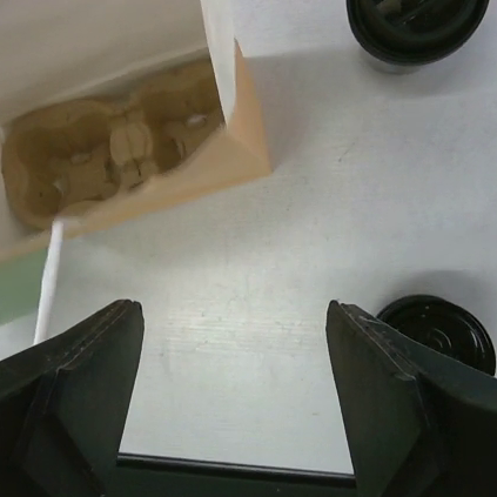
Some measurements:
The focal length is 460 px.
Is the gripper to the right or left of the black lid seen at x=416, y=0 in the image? left
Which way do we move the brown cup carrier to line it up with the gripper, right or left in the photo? right
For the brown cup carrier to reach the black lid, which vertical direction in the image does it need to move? up
